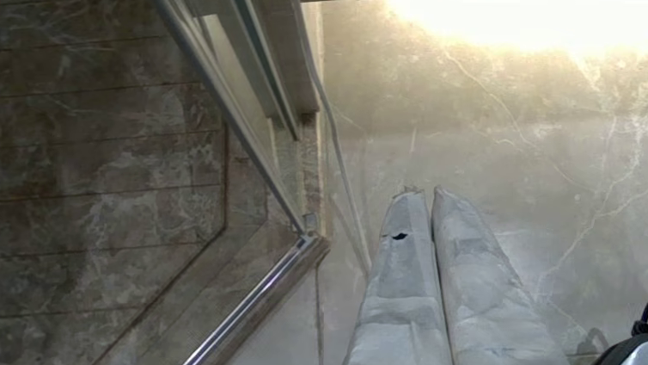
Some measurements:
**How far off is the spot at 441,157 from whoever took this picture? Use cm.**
63.6

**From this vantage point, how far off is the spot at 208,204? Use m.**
0.620

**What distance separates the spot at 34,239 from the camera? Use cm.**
61.3

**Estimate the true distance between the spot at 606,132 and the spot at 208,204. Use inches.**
18.2

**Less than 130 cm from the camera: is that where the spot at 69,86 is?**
Yes.

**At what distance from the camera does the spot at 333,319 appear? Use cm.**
57.7

